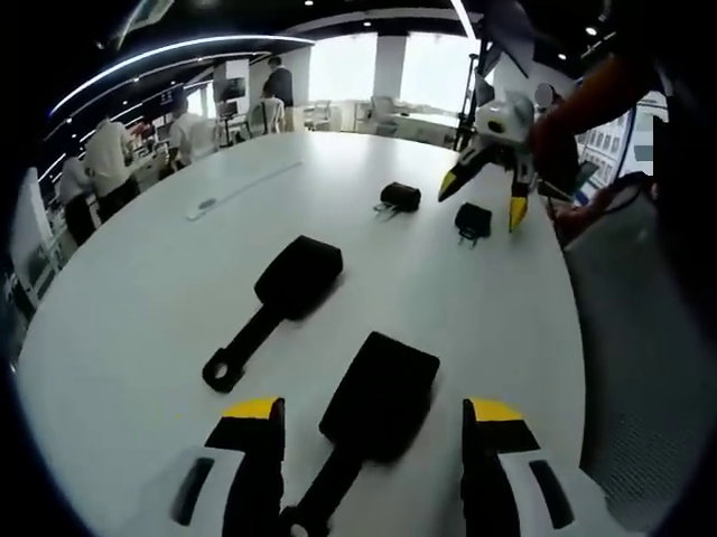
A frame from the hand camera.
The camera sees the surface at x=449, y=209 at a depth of 13.3 inches.
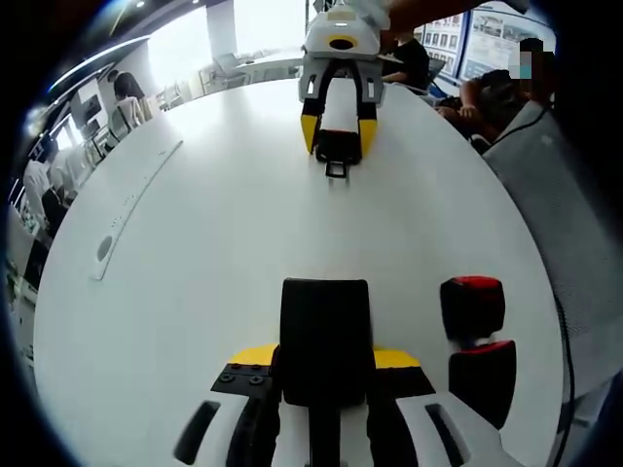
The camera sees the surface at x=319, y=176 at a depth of 8.2 inches.
